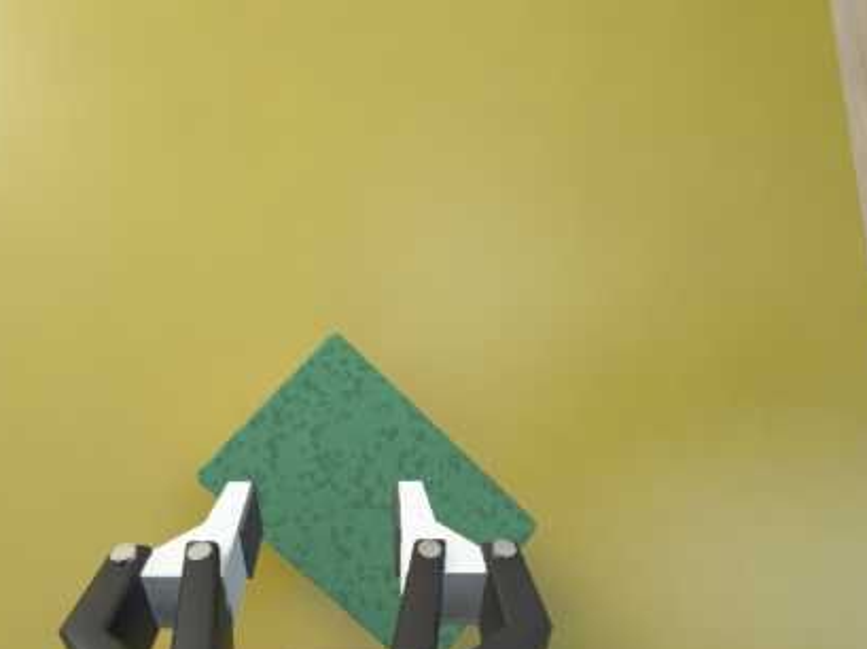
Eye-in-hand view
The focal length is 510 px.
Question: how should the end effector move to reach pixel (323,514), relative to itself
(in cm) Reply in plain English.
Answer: For the jaws to reach pixel (323,514), they need to travel 0.4 centimeters left, 2.6 centimeters down and 2.4 centimeters forward.

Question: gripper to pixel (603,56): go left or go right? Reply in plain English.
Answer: Relative to the end effector, pixel (603,56) falls on the right.

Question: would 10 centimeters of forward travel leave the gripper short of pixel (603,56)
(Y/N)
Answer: Y

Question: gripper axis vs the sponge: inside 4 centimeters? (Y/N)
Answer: Y

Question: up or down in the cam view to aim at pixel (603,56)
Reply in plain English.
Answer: In the gripper's camera frame, the direction toward pixel (603,56) is up.

